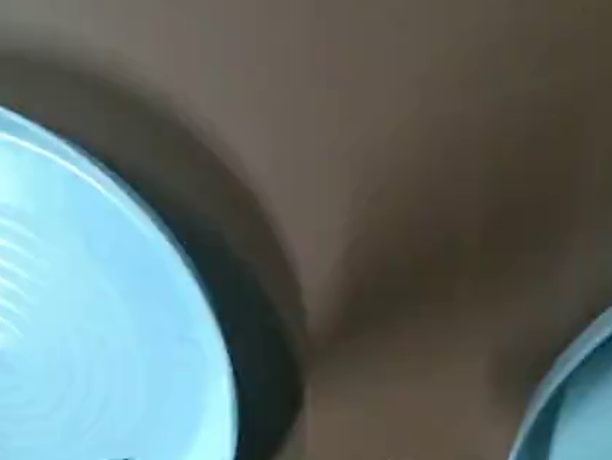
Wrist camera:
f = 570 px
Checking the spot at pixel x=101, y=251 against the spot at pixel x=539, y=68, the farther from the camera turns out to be the spot at pixel x=101, y=251.
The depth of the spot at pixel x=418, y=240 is 16 cm.
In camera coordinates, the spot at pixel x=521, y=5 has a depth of 14 cm.
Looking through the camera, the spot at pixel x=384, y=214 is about 16 cm away.
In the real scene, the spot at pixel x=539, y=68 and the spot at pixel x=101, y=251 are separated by 13 cm, point to point.
